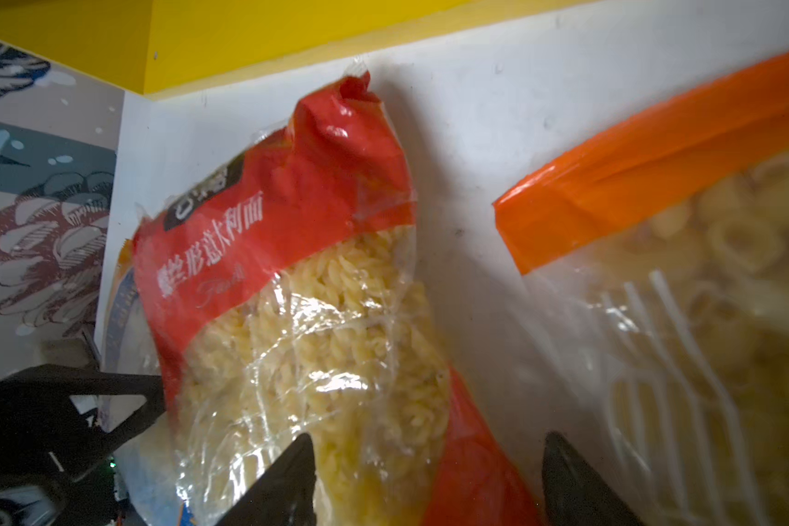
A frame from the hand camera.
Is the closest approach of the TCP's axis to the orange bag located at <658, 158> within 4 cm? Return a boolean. False
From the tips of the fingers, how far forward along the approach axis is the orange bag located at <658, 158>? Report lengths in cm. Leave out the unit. 1.8
